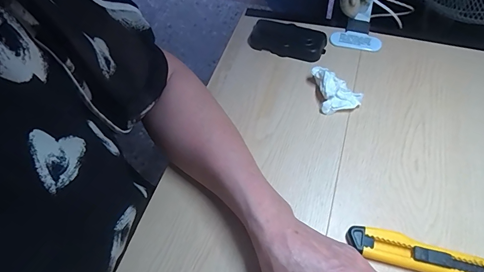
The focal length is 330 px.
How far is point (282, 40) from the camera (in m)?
0.469
